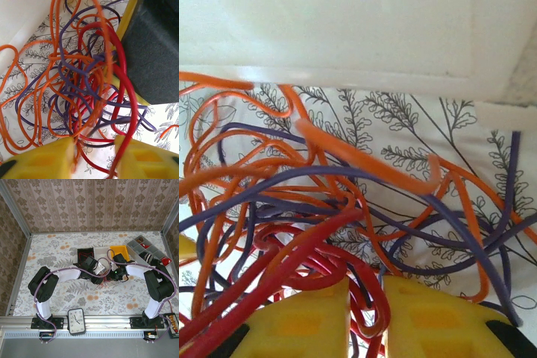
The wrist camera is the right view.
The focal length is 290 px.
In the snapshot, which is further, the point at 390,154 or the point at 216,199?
the point at 216,199

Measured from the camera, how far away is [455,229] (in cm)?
7.8

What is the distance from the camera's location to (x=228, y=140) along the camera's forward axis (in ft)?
0.406

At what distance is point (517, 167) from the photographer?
72 mm

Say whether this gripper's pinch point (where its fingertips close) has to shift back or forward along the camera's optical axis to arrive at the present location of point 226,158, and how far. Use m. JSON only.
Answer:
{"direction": "forward", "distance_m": 0.034}

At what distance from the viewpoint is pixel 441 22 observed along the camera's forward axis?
0.232 feet

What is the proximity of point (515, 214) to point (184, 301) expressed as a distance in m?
0.199

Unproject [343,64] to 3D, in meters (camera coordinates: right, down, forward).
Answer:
(-0.004, -0.035, 0.088)

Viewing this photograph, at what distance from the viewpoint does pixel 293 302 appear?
0.074m

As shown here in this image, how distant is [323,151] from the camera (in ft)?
0.322

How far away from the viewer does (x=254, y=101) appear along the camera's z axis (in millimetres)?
109

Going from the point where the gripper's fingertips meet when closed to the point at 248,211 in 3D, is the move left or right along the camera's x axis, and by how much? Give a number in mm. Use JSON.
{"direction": "left", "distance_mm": 43}

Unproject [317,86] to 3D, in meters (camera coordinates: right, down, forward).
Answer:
(-0.013, -0.030, 0.095)

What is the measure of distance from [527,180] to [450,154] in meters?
0.020

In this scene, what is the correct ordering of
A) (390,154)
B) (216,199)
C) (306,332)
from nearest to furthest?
(306,332)
(390,154)
(216,199)

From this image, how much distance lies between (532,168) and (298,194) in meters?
0.071

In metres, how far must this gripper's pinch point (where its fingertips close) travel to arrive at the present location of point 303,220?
0.031

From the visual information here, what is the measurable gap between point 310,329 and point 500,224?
0.179 ft

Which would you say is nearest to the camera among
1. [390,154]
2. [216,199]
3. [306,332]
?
[306,332]

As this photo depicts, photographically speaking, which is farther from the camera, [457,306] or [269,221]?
[269,221]

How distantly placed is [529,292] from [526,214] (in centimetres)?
2.3

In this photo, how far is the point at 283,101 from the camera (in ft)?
0.339

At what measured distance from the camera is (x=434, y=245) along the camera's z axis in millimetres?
89

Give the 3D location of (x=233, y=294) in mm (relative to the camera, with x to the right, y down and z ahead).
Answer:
(-29, 27, 67)

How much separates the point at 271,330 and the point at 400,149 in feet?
0.187

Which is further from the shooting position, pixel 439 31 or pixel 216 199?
pixel 216 199

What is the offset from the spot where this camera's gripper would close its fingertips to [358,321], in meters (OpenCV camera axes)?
(-0.002, 0.012, 0.003)
